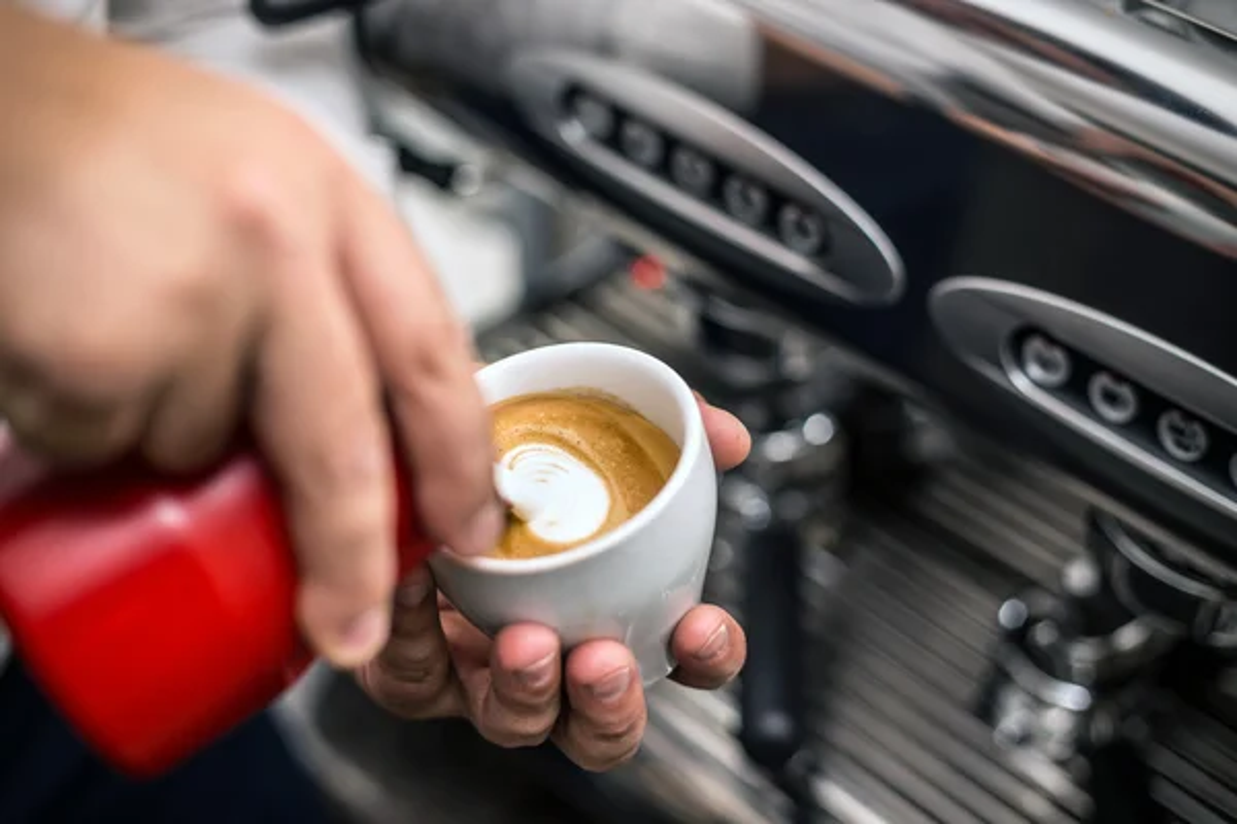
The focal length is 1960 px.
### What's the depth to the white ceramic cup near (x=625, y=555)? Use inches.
Maybe 21.3 inches.

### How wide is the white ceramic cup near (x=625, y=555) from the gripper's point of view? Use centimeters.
8.6 centimeters

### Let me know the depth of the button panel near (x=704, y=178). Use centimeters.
68.9 centimeters, roughly.

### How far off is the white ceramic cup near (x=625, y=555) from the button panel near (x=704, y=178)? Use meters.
Straight line: 0.194 meters.

